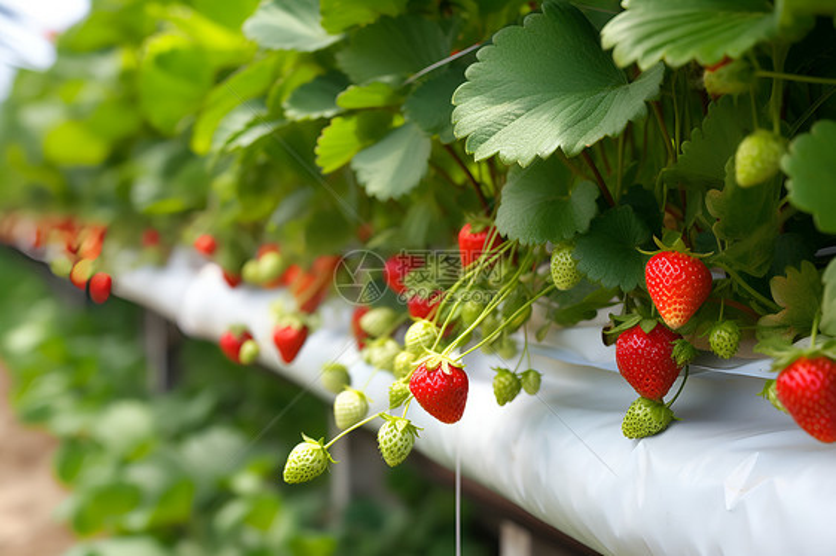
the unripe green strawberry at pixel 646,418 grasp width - 20 mm.
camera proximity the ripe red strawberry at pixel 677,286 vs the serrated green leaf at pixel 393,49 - The ripe red strawberry.
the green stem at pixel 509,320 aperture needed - 2 mm.
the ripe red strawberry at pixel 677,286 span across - 29 mm.
